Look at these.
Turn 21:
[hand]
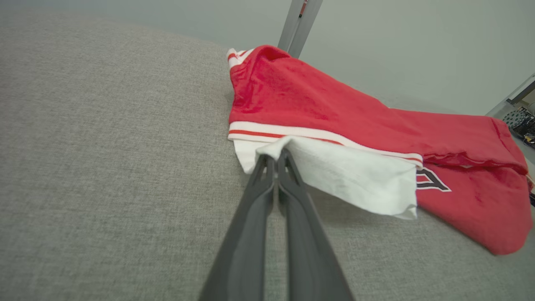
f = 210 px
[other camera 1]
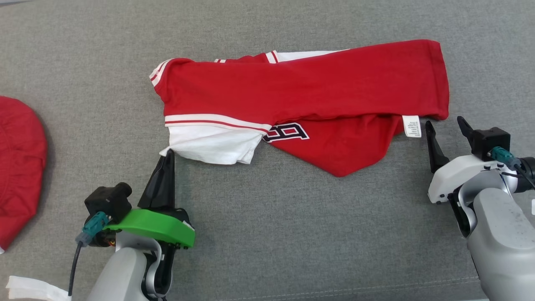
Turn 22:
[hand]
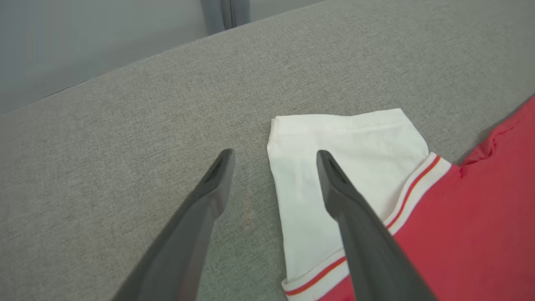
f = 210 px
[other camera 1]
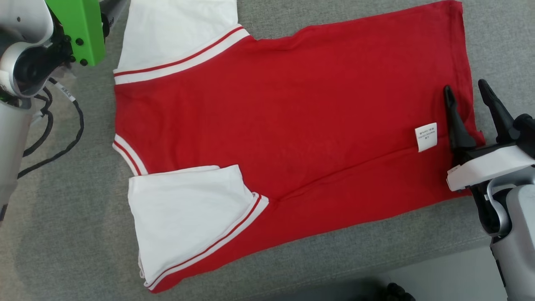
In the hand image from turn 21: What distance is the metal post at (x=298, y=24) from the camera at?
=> 57.8 centimeters
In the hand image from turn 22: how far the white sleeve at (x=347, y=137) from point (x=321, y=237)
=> 8.4 centimeters
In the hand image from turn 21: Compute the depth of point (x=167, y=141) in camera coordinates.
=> 15.3 centimeters
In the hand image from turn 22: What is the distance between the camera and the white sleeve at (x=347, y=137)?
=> 17.4 centimeters
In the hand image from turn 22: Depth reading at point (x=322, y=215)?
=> 15.3 centimeters
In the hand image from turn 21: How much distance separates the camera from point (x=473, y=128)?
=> 28.5 centimeters
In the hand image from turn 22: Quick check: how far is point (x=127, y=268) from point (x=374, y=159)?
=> 20.2 centimeters
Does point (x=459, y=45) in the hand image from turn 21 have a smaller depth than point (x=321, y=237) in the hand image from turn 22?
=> no
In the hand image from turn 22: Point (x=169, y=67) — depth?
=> 18.9 centimeters
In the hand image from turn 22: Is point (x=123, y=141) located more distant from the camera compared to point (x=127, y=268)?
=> yes
